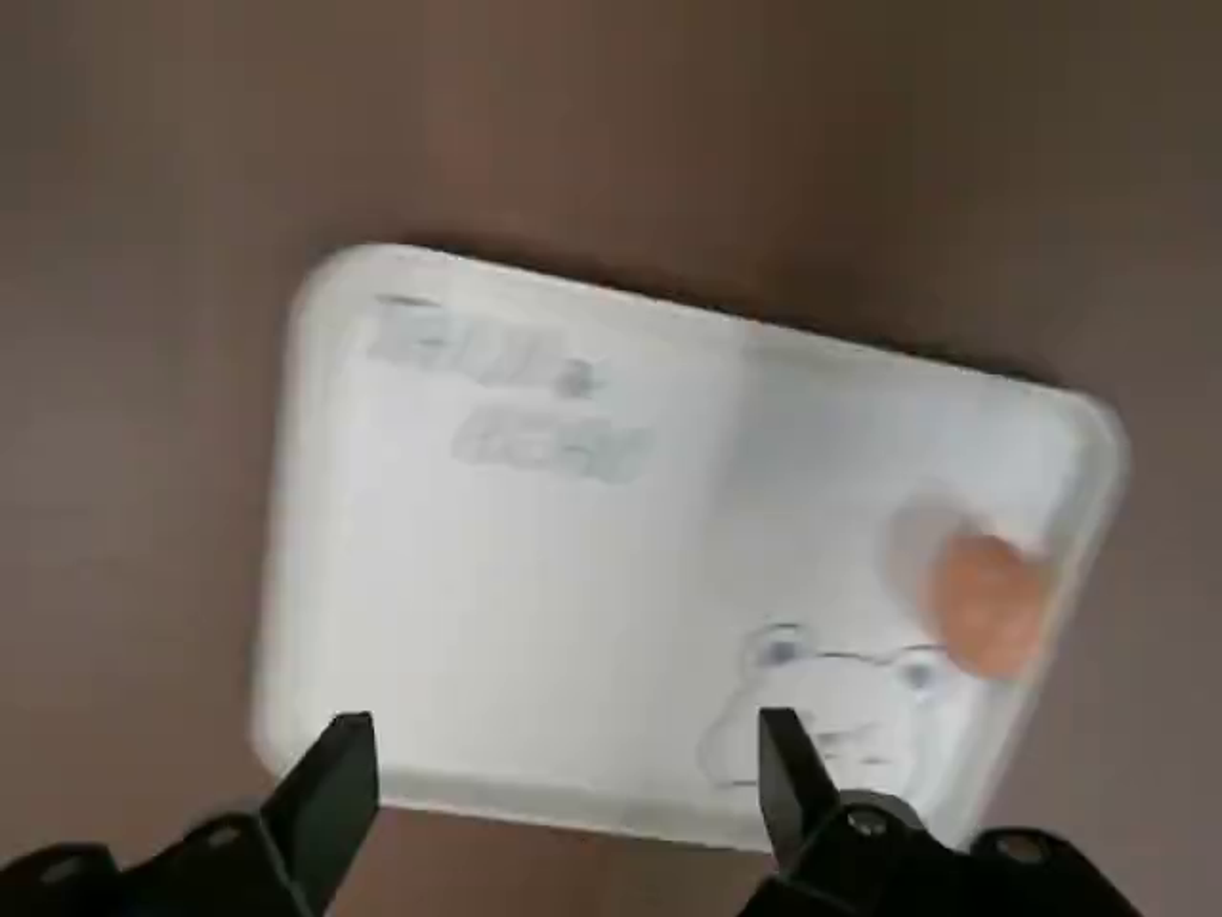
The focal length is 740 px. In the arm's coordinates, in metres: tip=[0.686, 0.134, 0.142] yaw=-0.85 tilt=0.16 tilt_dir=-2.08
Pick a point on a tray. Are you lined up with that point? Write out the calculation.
Tray: at (575, 554)
Going straight down, the gripper lands at: (573, 512)
Gap right in the picture ~ 0.000 m
Gap up in the picture ~ -0.018 m
Picture right, in the arm's axes = (cos(yaw), sin(yaw)) = (cos(-0.85), sin(-0.85)) = (0.660, -0.751)
Picture up, in the arm's axes = (-sin(yaw), cos(yaw)) = (0.751, 0.660)
Move = gap right * picture right + gap up * picture up = 0.000 * (0.660, -0.751) + (-0.018) * (0.751, 0.660) = (-0.014, -0.012) m
New position = tip + move = (0.686, 0.134) + (-0.014, -0.012) = (0.672, 0.122) m
Length of the move = sqrt((-0.014)**2 + (-0.012)**2) = 0.018 m
Lined up (within 0.02 m)? 0.018 < 0.02, so yes
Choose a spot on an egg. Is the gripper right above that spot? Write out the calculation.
Egg: at (984, 598)
Going straight down, the gripper lands at: (573, 512)
Gap right in the picture ~ 0.153 m
Gap up in the picture ~ -0.030 m
Picture right, in the arm's axes = (cos(yaw), sin(yaw)) = (cos(-0.85), sin(-0.85)) = (0.660, -0.751)
Picture up, in the arm's axes = (-sin(yaw), cos(yaw)) = (0.751, 0.660)
Move = gap right * picture right + gap up * picture up = 0.153 * (0.660, -0.751) + (-0.030) * (0.751, 0.660) = (0.078, -0.135) m
New position = tip + move = (0.686, 0.134) + (0.078, -0.135) = (0.764, -0.001) m
Length of the move = sqrt(0.078**2 + (-0.135)**2) = 0.156 m
Lined up (within 0.02 m)? 0.156 >= 0.02, so no
